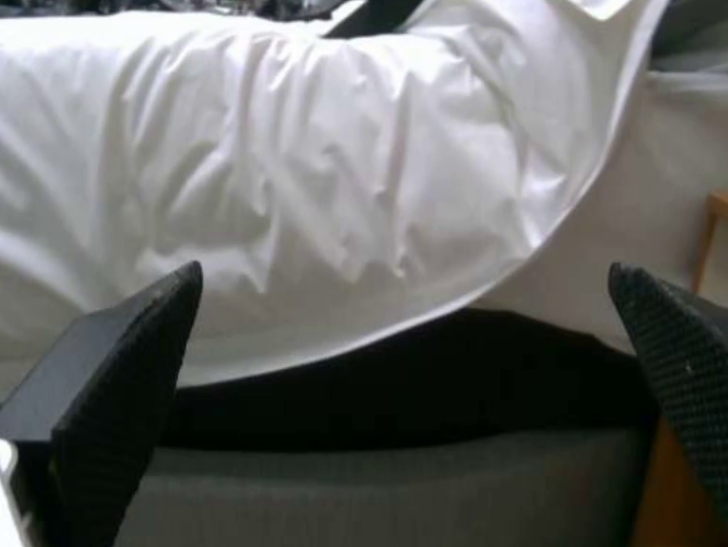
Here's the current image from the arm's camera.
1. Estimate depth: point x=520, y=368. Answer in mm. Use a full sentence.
The camera sees point x=520, y=368 at a depth of 561 mm.
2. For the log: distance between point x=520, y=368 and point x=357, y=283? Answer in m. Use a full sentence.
Measured point to point, point x=520, y=368 and point x=357, y=283 are 0.259 m apart.
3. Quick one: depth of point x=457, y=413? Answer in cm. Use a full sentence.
From where the picture was taken, point x=457, y=413 is about 58.2 cm away.
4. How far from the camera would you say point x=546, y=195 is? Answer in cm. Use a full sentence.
The camera is separated from point x=546, y=195 by 38.2 cm.
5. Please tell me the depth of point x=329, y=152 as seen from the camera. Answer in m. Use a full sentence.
Point x=329, y=152 appears at a camera distance of 0.405 m.
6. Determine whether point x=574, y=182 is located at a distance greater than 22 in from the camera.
no
